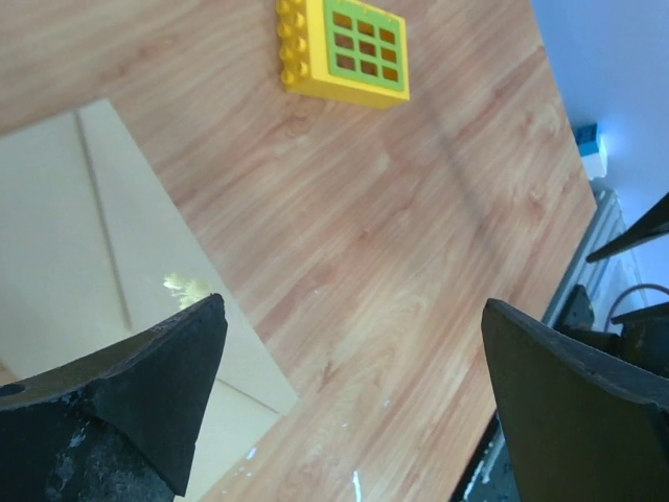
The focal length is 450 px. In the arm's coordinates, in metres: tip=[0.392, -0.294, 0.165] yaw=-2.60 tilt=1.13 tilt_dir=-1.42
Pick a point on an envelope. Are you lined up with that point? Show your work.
Envelope: at (48, 232)
Spot straight below the gripper: (187, 301)
Offset right in the image ≈ -0.072 m
Offset up in the image ≈ 0.033 m
Image right, in the arm's axes = (cos(yaw), sin(yaw)) = (cos(-2.60), sin(-2.60)) = (-0.857, -0.516)
Image up, in the arm's axes = (-sin(yaw), cos(yaw)) = (0.516, -0.857)
Move = offset right × image right + offset up × image up = -0.072 × (-0.857, -0.516) + 0.033 × (0.516, -0.857) = (0.079, 0.009) m
Target = tip + move = (0.392, -0.294) + (0.079, 0.009) = (0.471, -0.285) m
Distance to move = √(0.079² + 0.009²) = 0.080 m
Lined up (within 0.02 m)? 0.080 ≥ 0.02, so no
